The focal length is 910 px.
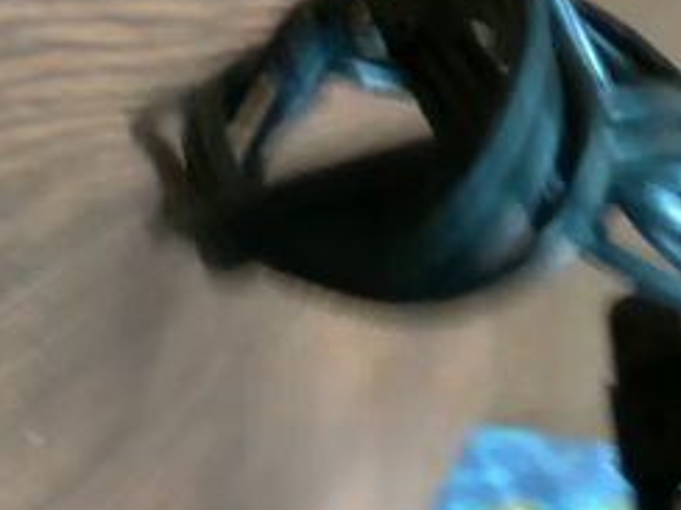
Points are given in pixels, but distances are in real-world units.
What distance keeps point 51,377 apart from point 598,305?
65.9 centimetres

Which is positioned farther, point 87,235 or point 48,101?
point 87,235

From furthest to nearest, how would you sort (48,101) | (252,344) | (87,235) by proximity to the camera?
1. (252,344)
2. (87,235)
3. (48,101)

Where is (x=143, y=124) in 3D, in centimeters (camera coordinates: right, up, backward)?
(-7.6, 5.1, -34.3)

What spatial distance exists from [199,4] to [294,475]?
25.9cm

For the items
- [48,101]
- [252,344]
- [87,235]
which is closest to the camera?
[48,101]

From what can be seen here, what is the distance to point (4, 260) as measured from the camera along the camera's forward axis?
10.98 inches

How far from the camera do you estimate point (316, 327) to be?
0.511 metres

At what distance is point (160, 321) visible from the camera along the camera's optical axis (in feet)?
1.195

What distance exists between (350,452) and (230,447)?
0.534 ft

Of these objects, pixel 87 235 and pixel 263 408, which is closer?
pixel 87 235

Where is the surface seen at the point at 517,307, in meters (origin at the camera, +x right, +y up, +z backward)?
(0.167, -0.051, -0.896)

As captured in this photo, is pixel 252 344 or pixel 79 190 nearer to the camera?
pixel 79 190

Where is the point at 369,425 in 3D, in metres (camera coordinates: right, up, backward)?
(0.018, -0.112, -0.607)

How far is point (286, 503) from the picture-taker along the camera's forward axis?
0.492 m

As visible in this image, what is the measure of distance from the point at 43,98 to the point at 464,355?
0.588 metres

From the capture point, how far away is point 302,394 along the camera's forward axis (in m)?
0.501

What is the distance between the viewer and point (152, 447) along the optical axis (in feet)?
1.197

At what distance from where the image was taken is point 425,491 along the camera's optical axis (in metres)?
0.738

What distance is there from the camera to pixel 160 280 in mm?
362

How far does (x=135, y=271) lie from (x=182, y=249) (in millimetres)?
35

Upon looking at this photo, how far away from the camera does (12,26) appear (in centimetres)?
27.3

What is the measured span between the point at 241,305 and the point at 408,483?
322 mm
